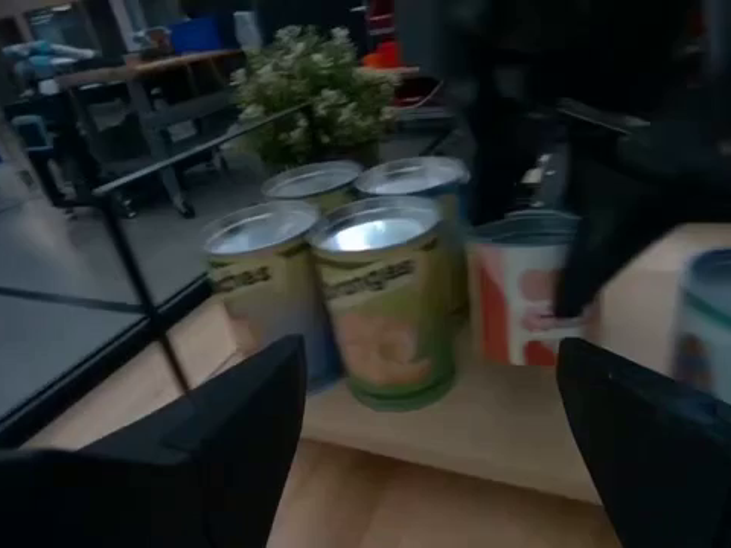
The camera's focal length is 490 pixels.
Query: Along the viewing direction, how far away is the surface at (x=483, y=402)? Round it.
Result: 0.27 metres
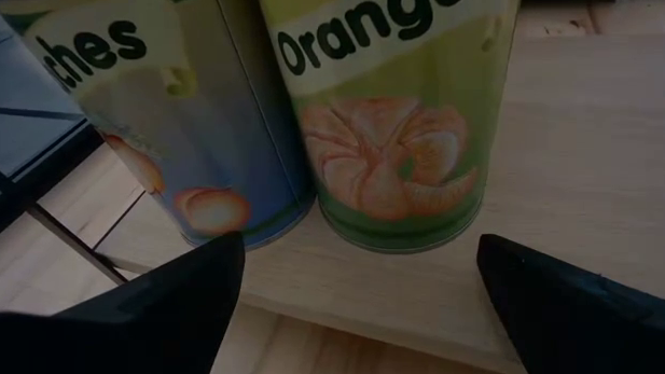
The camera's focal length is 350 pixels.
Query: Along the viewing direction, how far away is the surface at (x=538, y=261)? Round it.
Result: 0.08 metres
